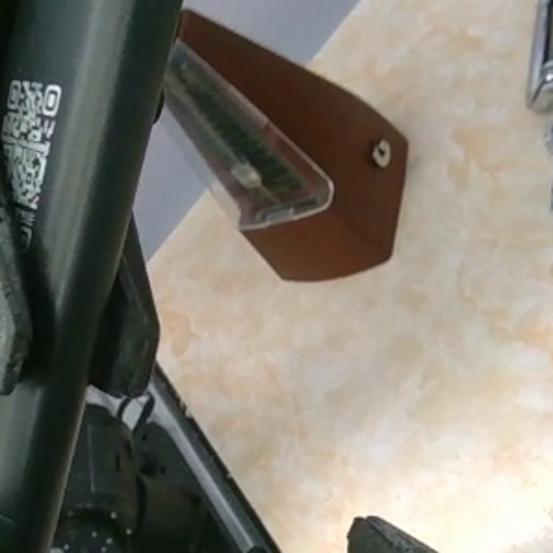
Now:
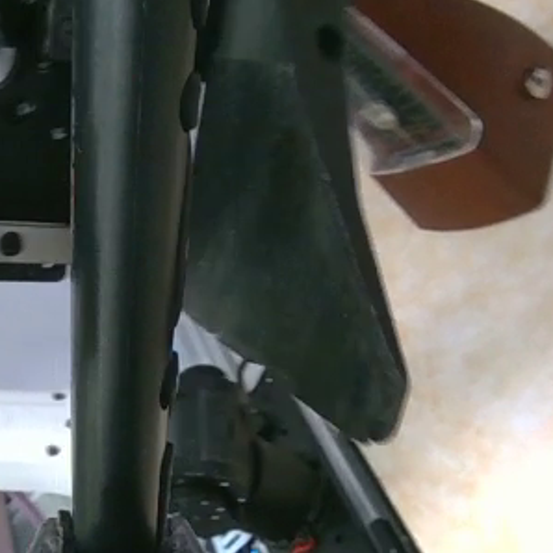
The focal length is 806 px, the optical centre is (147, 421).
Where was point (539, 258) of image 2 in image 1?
[387, 306]
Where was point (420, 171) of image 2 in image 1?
[281, 227]
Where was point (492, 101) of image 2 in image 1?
[343, 167]
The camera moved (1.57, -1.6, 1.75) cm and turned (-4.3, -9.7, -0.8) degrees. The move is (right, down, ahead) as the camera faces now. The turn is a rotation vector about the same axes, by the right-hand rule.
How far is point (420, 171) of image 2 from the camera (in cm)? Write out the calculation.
Match in image 1: (281, 227)
Lens distortion: small
With the camera's turn undone = (281, 227) rotated by (4.3, 9.7, 0.8) degrees = (435, 154)
Shift in y = 154 - 171 = -17 px
Pixels from centre = 154 - 421 = -267 px
Depth = (focal length * move down - pixels from centre * move ahead) / shift = (806 * (-1.6) - (-267) * 1.75) / (-17) = (-1289.6 - (-467.25)) / (-17) = -822.35 / (-17) = 48.4 cm
